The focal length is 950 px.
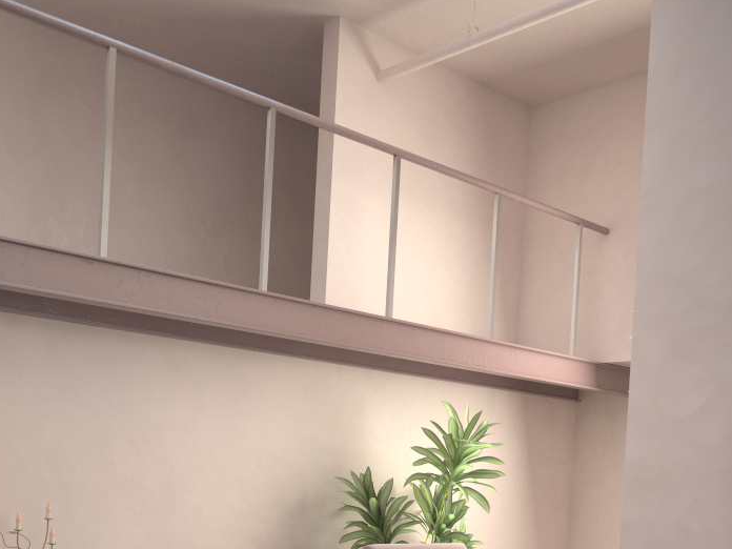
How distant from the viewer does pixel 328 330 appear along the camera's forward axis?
17.3 feet

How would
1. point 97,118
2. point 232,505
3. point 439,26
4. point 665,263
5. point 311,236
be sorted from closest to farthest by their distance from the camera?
point 665,263 → point 232,505 → point 439,26 → point 97,118 → point 311,236

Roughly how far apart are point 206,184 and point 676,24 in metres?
6.67

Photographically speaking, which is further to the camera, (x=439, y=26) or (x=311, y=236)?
(x=311, y=236)

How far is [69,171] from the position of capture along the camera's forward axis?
717cm

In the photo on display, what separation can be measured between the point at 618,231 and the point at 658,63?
18.8 feet

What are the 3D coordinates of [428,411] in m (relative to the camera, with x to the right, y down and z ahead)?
(0.44, 0.95, 6.67)

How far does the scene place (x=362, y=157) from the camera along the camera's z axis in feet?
21.9

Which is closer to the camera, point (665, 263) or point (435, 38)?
point (665, 263)

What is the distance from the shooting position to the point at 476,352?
6027 mm

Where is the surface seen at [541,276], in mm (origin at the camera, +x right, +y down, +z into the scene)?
(1348, 12, 7473)

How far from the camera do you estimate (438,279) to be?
7016mm

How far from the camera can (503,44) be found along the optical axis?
6880 mm

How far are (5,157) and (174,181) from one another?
1254 mm

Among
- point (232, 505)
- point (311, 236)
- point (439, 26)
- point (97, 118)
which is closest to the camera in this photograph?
point (232, 505)

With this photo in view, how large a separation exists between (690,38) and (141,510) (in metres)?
4.40

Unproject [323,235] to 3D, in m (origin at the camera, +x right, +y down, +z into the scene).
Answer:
(-0.27, -0.24, 6.45)

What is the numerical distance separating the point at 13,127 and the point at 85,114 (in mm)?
549

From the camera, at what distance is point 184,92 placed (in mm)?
7881

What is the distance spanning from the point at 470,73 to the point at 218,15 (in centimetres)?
180

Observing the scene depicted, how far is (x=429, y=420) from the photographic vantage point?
6.14 m

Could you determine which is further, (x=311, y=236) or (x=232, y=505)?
(x=311, y=236)

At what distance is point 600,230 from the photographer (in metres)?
7.01
